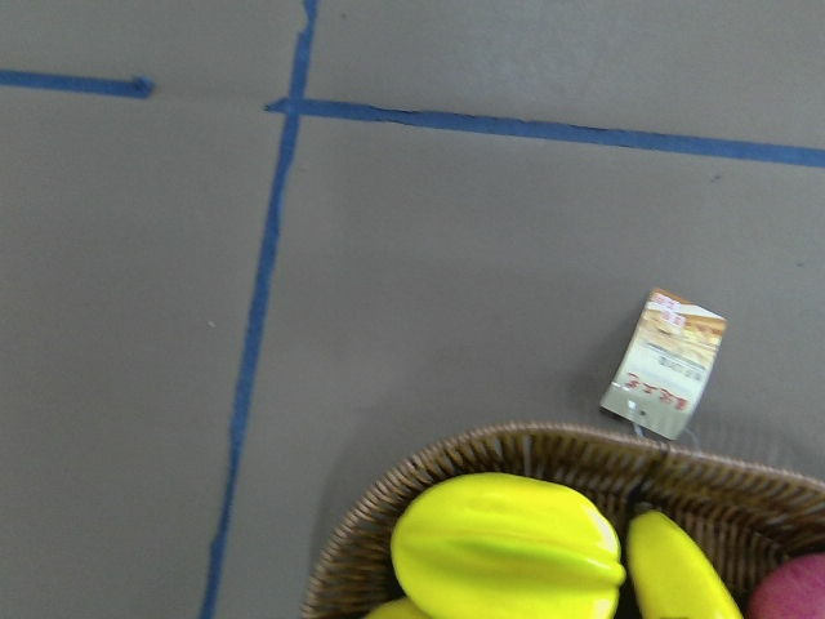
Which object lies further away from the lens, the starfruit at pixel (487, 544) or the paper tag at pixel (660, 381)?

The paper tag

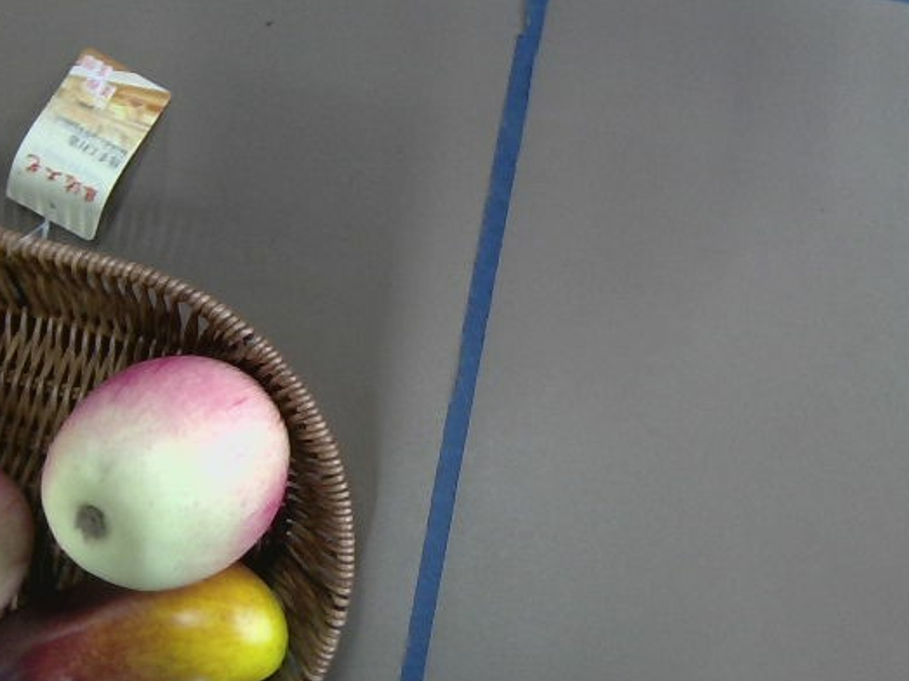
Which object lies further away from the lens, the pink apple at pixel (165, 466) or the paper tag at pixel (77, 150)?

The paper tag

